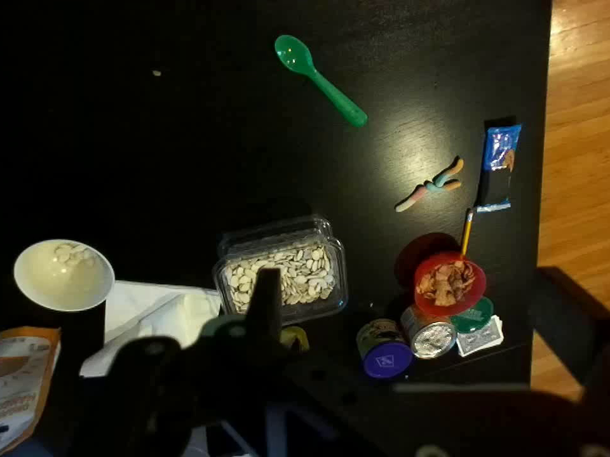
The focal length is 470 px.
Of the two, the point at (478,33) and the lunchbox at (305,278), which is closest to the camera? The point at (478,33).
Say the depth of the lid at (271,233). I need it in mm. 683 millimeters.
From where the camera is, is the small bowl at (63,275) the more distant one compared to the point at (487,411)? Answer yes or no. Yes.
